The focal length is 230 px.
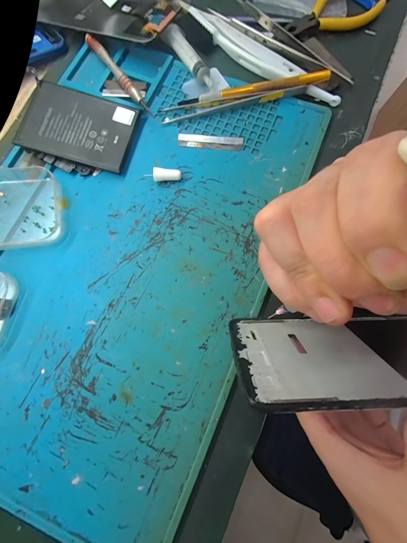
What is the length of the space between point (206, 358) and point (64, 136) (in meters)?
0.21

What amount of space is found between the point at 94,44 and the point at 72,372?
0.29 meters

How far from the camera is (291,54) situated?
21.4 centimetres

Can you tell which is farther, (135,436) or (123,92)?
(123,92)

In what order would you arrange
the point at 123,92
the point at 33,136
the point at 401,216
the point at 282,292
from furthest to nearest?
the point at 123,92 > the point at 33,136 > the point at 282,292 > the point at 401,216

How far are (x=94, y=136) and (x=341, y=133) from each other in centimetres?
21.6

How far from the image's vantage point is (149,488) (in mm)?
153

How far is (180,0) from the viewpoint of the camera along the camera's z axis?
0.23m

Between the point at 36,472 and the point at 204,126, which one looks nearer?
the point at 36,472

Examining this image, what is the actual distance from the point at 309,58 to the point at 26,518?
0.41 meters

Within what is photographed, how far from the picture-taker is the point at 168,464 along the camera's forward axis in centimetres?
15.6

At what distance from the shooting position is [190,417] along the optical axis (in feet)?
0.53

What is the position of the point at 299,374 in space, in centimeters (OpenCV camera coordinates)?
(5.1, 5.4, 12.3)

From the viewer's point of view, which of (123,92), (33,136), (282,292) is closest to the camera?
(282,292)

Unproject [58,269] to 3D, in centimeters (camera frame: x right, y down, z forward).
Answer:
(-11.6, -0.2, 18.4)

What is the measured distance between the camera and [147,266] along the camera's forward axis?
0.607 ft

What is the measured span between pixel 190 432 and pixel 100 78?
31.2cm

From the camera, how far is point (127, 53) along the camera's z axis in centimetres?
22.7

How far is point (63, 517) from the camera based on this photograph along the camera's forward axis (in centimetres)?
15.1

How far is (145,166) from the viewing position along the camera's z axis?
0.666 ft

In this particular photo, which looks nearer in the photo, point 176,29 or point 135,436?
point 135,436

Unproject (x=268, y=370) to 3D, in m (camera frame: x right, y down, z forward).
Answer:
(0.035, 0.054, 0.125)

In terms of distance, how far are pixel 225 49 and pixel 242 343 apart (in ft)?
0.89
